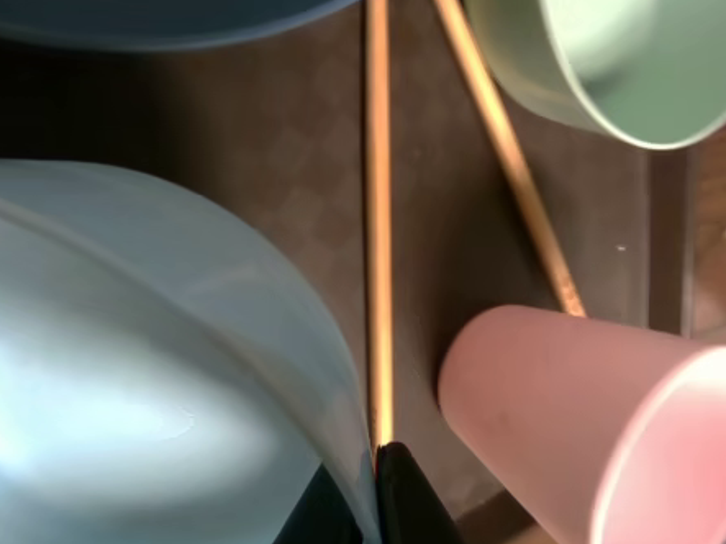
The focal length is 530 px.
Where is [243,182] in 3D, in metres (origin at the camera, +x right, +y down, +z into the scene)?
(-0.035, -0.026, 0.156)

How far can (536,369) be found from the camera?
0.161 meters

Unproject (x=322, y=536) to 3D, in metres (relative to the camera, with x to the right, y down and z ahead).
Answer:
(-0.005, 0.031, 0.061)

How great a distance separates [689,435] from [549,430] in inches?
2.27

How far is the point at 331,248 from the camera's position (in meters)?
0.174

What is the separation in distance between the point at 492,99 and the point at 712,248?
0.177 metres

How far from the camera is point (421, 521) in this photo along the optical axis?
64 millimetres

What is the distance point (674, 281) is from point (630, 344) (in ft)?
0.411

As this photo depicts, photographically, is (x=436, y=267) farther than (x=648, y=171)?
No

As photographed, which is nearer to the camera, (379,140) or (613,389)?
(613,389)

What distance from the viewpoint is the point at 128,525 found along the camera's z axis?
0.121 metres

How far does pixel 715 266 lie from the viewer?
28.7cm

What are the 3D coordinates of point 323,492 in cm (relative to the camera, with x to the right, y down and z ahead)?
(-0.5, 3.0, 7.2)

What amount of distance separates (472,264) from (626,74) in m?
0.095

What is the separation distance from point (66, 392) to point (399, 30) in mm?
140

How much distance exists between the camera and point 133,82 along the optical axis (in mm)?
138

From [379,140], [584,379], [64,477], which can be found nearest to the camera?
[64,477]

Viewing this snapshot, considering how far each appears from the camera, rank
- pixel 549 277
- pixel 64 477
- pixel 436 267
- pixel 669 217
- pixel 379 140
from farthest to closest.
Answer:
1. pixel 669 217
2. pixel 549 277
3. pixel 436 267
4. pixel 379 140
5. pixel 64 477

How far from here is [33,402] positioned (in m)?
0.115

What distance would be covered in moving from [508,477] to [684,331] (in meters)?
0.145

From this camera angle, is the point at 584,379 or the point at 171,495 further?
the point at 584,379

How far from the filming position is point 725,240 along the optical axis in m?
0.287

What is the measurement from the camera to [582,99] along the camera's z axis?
0.484 feet
